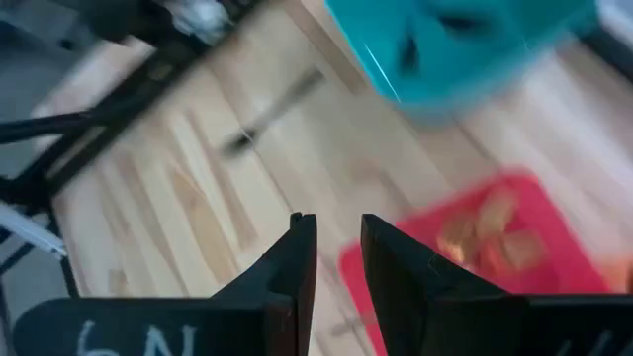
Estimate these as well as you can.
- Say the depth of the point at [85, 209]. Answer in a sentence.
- The point at [85, 209] sits about 0.526 m away.
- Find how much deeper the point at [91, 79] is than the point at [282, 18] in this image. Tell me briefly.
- by 0.121 m
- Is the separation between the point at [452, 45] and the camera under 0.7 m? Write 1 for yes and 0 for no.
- 1
